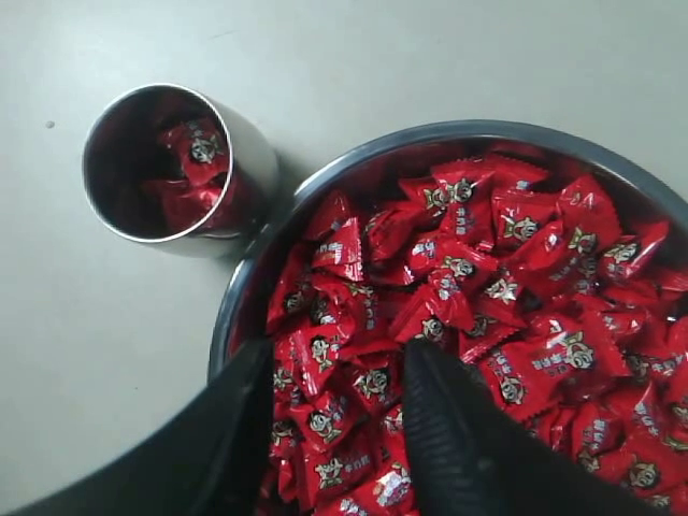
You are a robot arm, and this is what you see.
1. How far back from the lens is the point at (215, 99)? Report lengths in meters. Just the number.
0.296
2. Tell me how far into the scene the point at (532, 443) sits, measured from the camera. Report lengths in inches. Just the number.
3.0
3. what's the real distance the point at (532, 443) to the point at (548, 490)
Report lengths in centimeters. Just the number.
1.3
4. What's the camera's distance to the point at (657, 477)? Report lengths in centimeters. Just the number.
22.3
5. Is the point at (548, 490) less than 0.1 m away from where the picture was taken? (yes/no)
yes
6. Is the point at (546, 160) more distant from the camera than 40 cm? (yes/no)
no
